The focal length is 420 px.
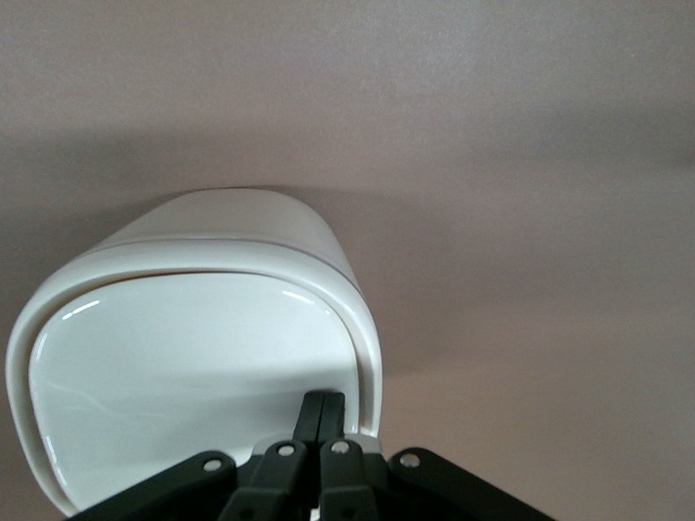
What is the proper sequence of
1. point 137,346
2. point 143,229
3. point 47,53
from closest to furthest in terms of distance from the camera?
point 137,346
point 143,229
point 47,53

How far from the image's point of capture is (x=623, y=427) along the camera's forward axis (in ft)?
1.198

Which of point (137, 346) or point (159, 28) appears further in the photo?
point (159, 28)

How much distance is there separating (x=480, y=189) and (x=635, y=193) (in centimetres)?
11.3

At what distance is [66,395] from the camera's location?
14.2 centimetres

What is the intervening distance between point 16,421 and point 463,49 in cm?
27.1

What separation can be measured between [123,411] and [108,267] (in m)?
0.054

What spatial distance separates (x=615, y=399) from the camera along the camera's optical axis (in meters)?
0.352

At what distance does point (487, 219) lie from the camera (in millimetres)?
278

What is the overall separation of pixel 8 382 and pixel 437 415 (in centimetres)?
28.0

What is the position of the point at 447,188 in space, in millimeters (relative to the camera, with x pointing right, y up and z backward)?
(61, 47, -267)

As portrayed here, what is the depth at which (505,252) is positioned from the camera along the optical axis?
28.9 centimetres

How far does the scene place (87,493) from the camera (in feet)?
0.517

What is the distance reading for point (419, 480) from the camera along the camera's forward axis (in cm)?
9.4

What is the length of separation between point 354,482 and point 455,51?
0.231 m

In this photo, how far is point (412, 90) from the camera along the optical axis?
0.243 meters

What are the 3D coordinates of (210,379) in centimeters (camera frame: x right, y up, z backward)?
(-4.9, -4.1, -14.5)

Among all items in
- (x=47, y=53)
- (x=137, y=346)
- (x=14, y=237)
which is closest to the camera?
(x=137, y=346)

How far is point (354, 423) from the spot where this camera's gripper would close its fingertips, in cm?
1.3

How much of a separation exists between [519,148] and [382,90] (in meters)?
0.095

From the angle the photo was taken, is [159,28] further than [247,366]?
Yes

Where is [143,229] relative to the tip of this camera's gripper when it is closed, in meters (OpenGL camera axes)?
(-0.072, 0.066, -0.009)

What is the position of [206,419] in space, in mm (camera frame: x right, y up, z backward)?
(-52, -57, -150)

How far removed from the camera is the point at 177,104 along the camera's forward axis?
0.231 metres

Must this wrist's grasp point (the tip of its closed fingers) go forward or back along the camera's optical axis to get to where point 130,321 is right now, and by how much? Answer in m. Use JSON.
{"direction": "back", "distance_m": 0.020}

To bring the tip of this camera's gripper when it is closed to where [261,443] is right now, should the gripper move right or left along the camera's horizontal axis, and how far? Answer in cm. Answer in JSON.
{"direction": "left", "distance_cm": 1.8}
